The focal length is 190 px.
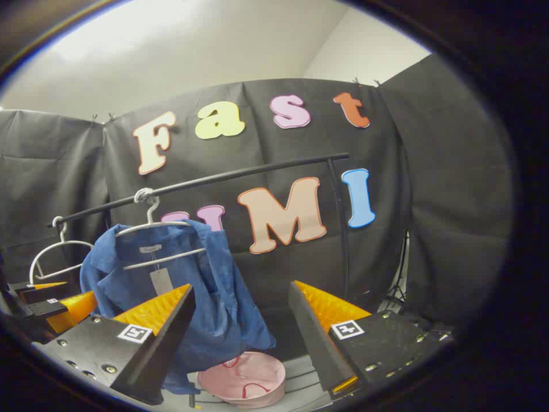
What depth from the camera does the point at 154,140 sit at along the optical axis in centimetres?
71.1

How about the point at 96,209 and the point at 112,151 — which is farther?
the point at 112,151

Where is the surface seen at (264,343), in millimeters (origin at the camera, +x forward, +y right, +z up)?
(411, -4, -474)

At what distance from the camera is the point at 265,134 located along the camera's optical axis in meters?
0.81

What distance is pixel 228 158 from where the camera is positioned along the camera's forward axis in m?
0.77

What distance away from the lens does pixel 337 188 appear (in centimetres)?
43.6

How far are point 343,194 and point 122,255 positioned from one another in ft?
2.82

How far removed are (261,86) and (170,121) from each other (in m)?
0.55

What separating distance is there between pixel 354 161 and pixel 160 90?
3.981 feet

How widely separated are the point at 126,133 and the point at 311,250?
47.21 inches

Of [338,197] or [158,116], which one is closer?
[338,197]

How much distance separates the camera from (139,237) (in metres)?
0.32

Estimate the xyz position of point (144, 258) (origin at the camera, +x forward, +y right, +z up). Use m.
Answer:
(0.317, -0.283, -0.136)

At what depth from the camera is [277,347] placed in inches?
29.46

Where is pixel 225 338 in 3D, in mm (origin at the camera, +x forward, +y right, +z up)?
(371, -114, -419)

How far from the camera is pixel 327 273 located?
0.81 m

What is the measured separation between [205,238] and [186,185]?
14.7 cm

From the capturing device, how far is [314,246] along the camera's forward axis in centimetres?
80.9

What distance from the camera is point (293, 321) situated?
2.517ft

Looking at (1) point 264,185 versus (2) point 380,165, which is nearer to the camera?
(1) point 264,185

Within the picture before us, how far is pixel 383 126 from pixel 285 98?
63.7 cm
